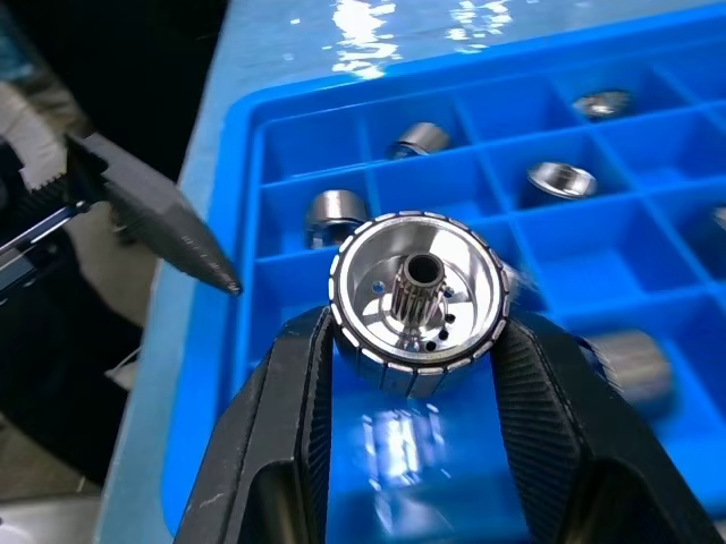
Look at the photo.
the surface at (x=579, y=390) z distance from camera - 67mm
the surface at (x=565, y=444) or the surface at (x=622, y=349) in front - The surface at (x=565, y=444)
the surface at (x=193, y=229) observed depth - 125mm
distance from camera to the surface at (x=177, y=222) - 124mm
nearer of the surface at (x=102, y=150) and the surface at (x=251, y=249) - The surface at (x=102, y=150)
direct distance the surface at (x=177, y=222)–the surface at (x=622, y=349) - 136mm
